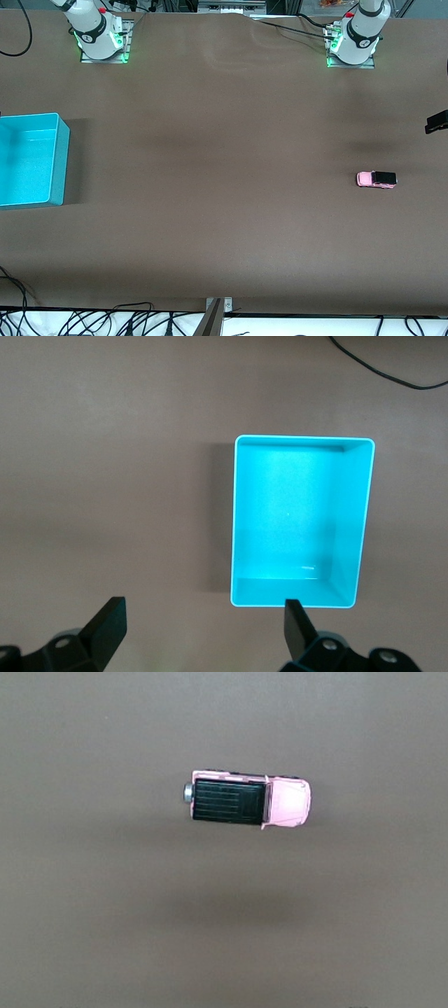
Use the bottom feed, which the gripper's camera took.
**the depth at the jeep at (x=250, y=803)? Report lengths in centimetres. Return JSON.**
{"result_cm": 45.0}

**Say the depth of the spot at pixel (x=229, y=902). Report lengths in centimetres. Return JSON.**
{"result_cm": 52.9}

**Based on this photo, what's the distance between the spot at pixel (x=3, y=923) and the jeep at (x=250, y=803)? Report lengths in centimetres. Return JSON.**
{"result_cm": 33.3}

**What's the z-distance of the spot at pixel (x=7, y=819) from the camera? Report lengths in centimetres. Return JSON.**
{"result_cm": 51.6}

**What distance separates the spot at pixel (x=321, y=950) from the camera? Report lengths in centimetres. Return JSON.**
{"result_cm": 53.8}

